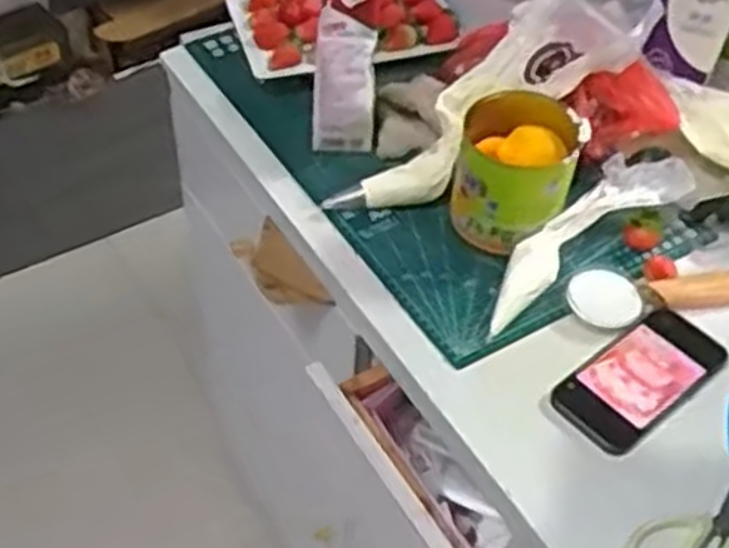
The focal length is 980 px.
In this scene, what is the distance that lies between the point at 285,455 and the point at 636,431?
1.016 m

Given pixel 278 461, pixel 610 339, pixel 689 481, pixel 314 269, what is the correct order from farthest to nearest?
pixel 278 461, pixel 314 269, pixel 610 339, pixel 689 481

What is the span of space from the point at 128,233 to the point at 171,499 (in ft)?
1.920

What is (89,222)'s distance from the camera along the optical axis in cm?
198.8

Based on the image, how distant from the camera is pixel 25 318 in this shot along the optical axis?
73.05 inches

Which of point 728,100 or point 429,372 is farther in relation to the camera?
point 728,100

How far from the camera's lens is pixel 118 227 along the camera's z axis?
2.024 meters

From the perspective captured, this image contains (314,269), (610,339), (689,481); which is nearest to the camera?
(689,481)

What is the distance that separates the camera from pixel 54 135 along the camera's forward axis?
180.3cm

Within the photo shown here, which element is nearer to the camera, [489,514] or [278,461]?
[489,514]

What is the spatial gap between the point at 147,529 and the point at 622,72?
3.904 ft

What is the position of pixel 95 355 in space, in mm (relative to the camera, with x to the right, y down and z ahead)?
(-517, 157, 1845)

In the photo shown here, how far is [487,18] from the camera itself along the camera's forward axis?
1067 mm

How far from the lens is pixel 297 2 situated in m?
1.063

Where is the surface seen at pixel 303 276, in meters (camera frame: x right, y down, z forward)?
(-0.059, 0.003, 0.939)

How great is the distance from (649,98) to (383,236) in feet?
0.944

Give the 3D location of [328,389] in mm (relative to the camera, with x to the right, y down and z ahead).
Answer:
(-32, 104, 872)

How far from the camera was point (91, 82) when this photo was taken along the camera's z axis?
5.818 ft

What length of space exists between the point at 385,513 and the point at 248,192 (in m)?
0.729

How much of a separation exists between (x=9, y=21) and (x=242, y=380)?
756mm

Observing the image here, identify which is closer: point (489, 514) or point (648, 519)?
point (648, 519)

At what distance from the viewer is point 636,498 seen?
74.2cm

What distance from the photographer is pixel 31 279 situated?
6.324ft
